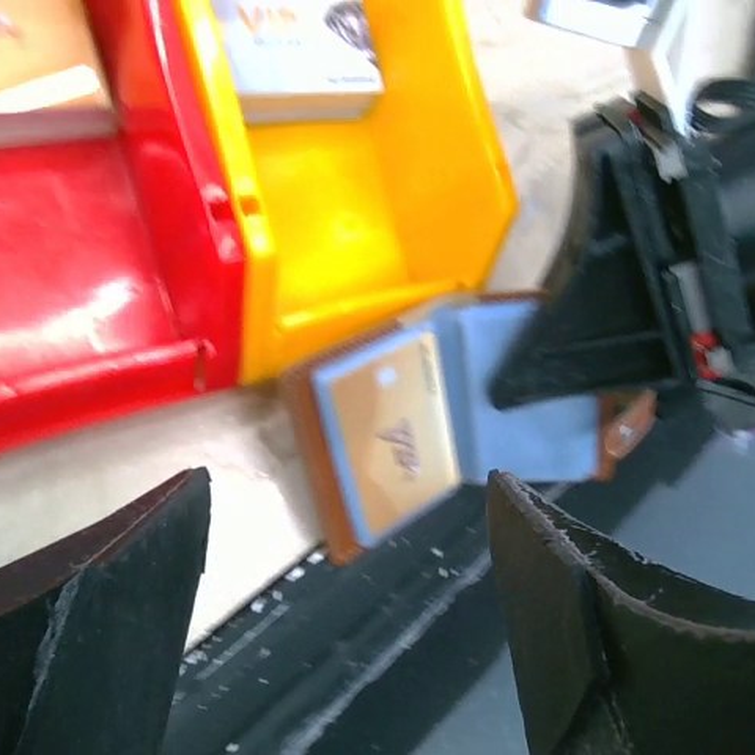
The card holder at column 395, row 420 sits on which side of the fingers, left or right?
right
Compute the distance from the fingertips to the yellow bin at column 371, row 216. Roughly is fine.
8 inches
Is the card holder at column 395, row 420 still farther away than 5 inches along the line the tool tip is pointing? True or false?
false
